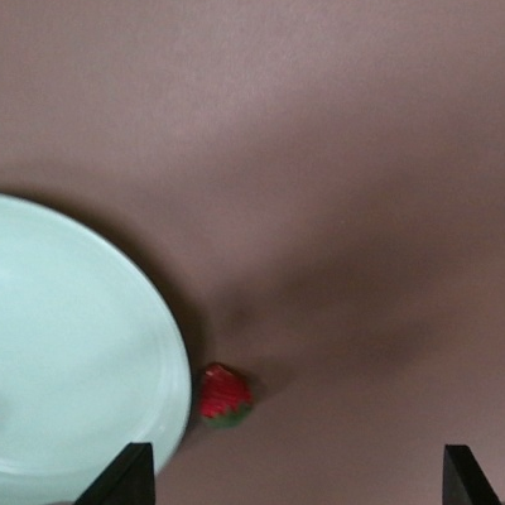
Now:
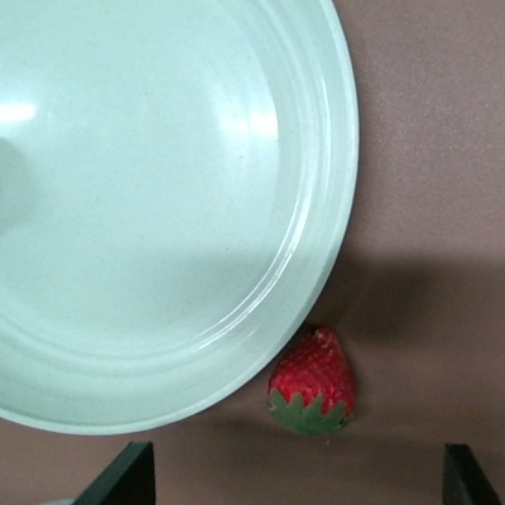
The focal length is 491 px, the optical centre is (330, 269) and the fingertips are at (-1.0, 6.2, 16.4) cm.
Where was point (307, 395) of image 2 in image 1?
[220, 410]
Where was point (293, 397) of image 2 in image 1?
[215, 415]
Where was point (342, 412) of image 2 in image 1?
[244, 404]
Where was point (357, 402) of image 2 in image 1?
[253, 390]
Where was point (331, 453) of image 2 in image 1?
[261, 421]
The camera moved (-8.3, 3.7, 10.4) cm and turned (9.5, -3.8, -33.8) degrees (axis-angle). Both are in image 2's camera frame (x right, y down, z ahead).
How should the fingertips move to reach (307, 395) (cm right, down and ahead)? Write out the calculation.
Match in image 1: (220, 410)
Lens distortion: small
Without the rotation = (220, 410) rotated by (-9.5, 3.8, 33.8) degrees = (162, 414)
Shift in x = 162 − 307 = -145 px
Pixels from centre = 162 − 330 = -168 px
Depth = (focal length × move right − pixels from centre × move ahead) ÷ shift = (491 × (-8.3) − (-168) × 10.4) ÷ (-145) = (-4075.3 − (-1747.2)) ÷ (-145) = -2328.1 ÷ (-145) = 16.1 cm
Right of the camera = (x − centre x) × depth ÷ focal length = (307 − 330) × 16.1 ÷ 491 = -0.8 cm
Down from the camera = (y − centre y) × depth ÷ focal length = (395 − 269) × 16.1 ÷ 491 = 4.1 cm
From the fingertips = (right, down, depth) − fingertips = (-0.8, 4.1, 16.1) − (-1.0, 6.2, 16.4) = (0.2, -2.1, -0.3) cm
Between the fingers? no
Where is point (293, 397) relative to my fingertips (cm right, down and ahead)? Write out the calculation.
Match in image 1: (215, 415)
Lens distortion: small
Without the rotation = (215, 415) rotated by (-9.5, 3.8, 33.8) degrees = (155, 416)
Shift in x = 155 − 293 = -138 px
Pixels from centre = 155 − 330 = -175 px
Depth = (focal length × move right − pixels from centre × move ahead) ÷ shift = (491 × (-8.3) − (-175) × 10.4) ÷ (-138) = (-4075.3 − (-1820)) ÷ (-138) = -2255.3 ÷ (-138) = 16.3 cm
Right of the camera = (x − centre x) × depth ÷ focal length = (293 − 330) × 16.3 ÷ 491 = -1.2 cm
Down from the camera = (y − centre y) × depth ÷ focal length = (397 − 269) × 16.3 ÷ 491 = 4.2 cm
From the fingertips = (right, down, depth) − fingertips = (-1.2, 4.2, 16.3) − (-1.0, 6.2, 16.4) = (-0.2, -2.0, -0.1) cm
Between the fingers? no
